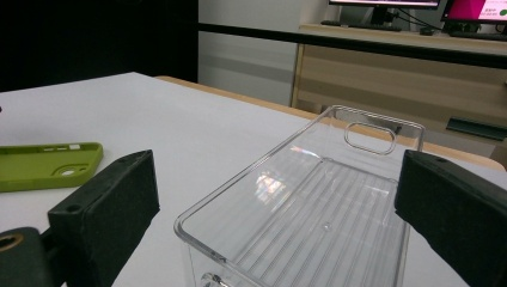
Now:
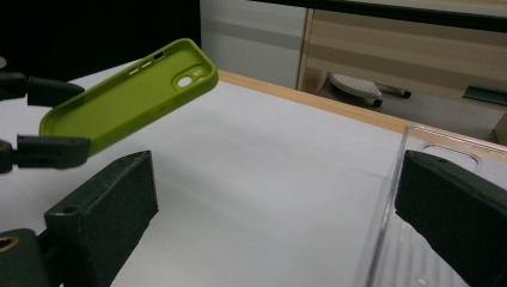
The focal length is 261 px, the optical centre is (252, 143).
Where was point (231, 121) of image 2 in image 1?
[195, 115]
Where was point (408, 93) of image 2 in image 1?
[399, 128]
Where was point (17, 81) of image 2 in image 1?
out of view
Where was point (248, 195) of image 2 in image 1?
[188, 163]
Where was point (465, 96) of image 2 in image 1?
[449, 128]
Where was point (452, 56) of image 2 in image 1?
[432, 90]
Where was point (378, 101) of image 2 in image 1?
hidden
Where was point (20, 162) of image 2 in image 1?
moved
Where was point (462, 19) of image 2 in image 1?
[431, 53]
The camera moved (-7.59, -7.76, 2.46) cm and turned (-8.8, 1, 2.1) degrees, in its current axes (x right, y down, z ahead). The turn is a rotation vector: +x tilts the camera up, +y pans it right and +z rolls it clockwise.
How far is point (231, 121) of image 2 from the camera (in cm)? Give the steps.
In image 1: (195, 115)
Lens distortion: small
Without the rotation = (195, 115) rotated by (8.8, -1, -2.1) degrees = (187, 76)
Parallax in y = 76 - 121 = -45 px
Pixels from centre = 76 - 143 = -67 px
Depth = (focal length · move down - pixels from centre · move ahead) / parallax = (261 · (-7.76) - (-67) · 2.46) / (-45) = (-2025.36 - (-164.82)) / (-45) = -1860.54 / (-45) = 41.3 cm
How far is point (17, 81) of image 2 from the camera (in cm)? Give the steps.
In image 1: out of view, so can't triangulate
Depth ≈ 21.3 cm
